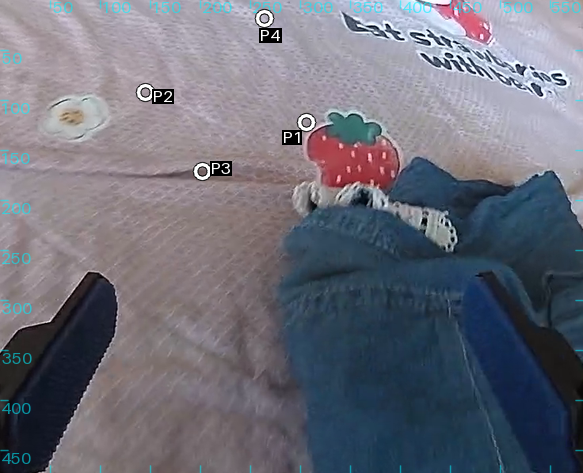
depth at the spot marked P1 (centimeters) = 27.0
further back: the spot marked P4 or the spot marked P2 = spot marked P4
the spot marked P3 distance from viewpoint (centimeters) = 22.5
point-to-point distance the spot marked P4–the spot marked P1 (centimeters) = 9.8
